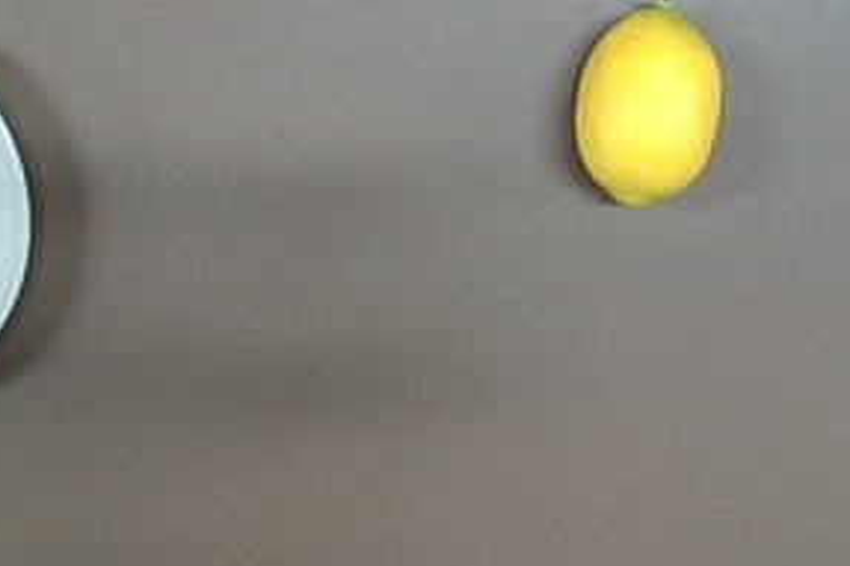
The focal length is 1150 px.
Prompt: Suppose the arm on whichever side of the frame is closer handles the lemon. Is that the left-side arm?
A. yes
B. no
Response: B

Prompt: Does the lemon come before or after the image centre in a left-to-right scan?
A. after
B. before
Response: A

